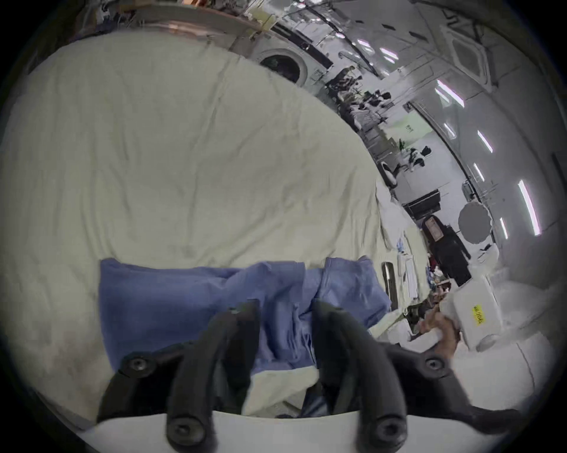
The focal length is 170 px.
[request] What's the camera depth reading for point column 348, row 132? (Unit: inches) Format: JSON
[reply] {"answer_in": 32.6}
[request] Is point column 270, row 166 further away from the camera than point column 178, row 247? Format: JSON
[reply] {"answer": true}
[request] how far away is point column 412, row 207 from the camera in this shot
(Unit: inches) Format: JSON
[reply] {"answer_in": 163.8}
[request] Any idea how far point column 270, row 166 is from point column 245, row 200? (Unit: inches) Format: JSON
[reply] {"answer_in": 3.9}
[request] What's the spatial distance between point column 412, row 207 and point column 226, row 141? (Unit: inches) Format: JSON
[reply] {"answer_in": 221.7}
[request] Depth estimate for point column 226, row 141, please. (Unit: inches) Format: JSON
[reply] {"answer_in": 9.9}
